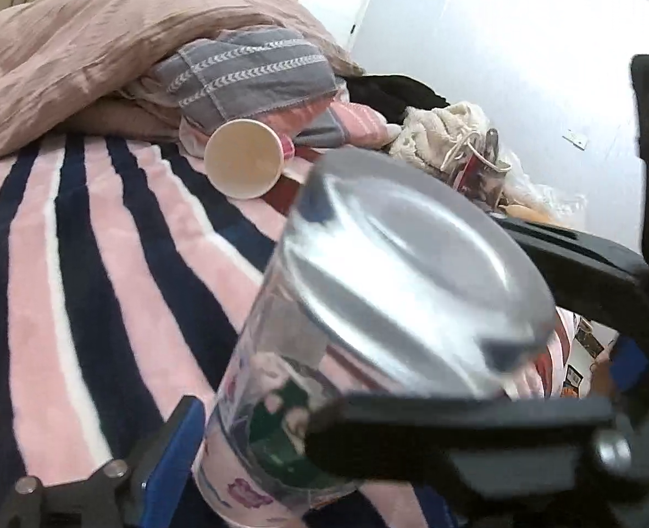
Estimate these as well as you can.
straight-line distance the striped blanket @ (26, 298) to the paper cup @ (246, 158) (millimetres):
232
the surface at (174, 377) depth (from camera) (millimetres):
154
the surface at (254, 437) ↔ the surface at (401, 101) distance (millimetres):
970
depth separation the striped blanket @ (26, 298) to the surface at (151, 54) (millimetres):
233
